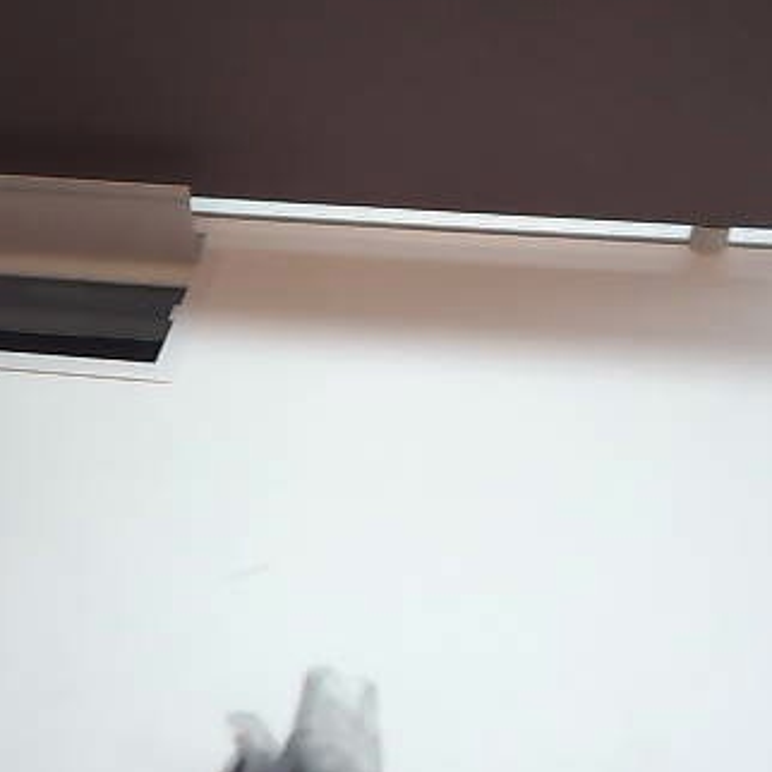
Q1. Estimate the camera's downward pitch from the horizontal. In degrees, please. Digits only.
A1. 44

